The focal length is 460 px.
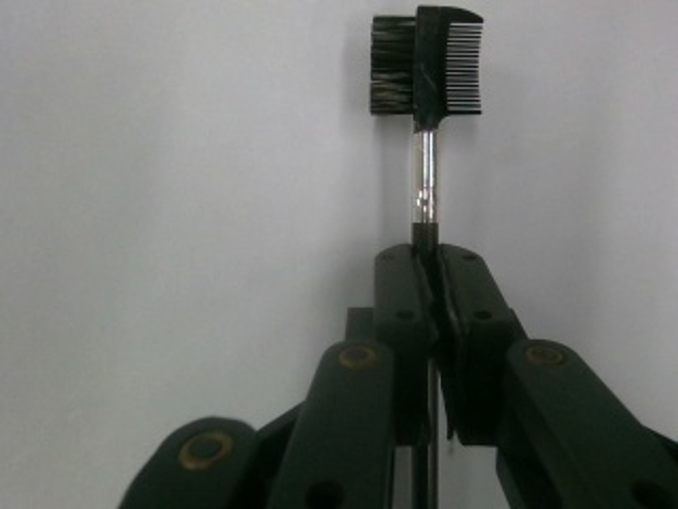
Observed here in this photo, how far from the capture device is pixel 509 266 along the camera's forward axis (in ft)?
0.37

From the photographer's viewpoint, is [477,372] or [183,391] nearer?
[477,372]

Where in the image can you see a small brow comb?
[426,64]

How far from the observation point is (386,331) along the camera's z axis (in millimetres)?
73

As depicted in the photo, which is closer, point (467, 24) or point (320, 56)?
point (467, 24)

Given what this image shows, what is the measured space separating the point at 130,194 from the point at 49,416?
5.3 cm

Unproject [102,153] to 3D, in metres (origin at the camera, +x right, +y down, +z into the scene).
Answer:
(-0.054, -0.023, 0.111)

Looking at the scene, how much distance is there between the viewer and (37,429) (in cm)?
10.8

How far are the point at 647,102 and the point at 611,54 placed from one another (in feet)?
0.05

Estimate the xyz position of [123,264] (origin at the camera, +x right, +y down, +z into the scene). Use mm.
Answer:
(-49, 2, 110)

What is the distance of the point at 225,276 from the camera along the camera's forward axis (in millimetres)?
111

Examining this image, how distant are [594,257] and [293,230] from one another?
0.08 metres

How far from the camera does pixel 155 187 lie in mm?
111

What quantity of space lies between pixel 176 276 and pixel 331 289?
0.118ft

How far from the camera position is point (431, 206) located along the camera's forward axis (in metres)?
0.09

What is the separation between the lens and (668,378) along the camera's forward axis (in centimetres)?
11.4

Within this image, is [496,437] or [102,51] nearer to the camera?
[496,437]

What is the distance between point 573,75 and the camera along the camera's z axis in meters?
0.12
